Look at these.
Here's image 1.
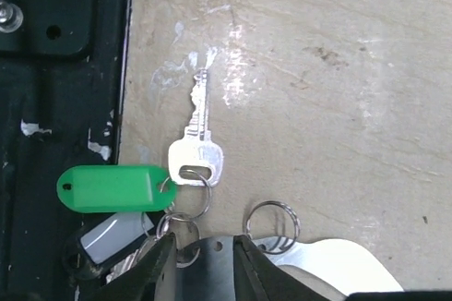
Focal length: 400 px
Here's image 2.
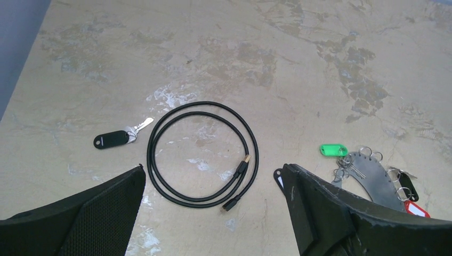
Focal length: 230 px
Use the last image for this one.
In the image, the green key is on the right.
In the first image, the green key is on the left.
